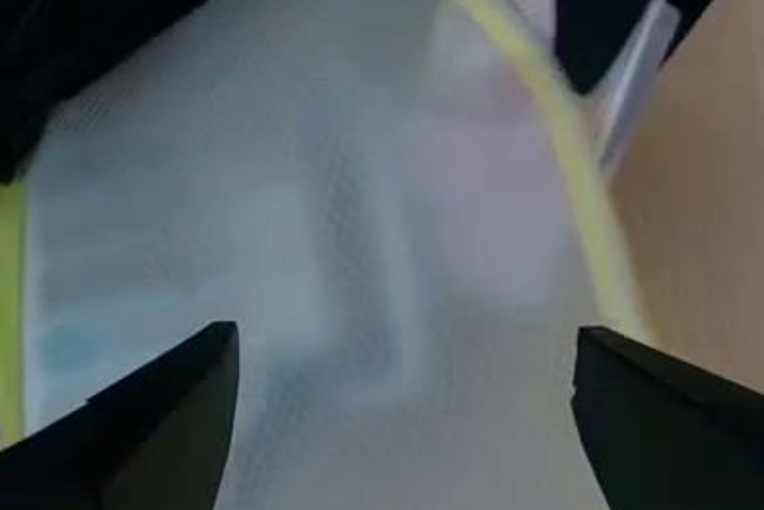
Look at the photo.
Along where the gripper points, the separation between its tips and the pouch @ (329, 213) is 14.0 centimeters.
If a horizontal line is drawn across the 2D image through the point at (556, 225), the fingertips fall below it.
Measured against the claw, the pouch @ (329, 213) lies left.
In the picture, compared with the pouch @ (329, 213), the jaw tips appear lower.
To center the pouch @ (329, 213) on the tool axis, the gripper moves 1.2 centimeters to the left and 2.0 centimeters down.
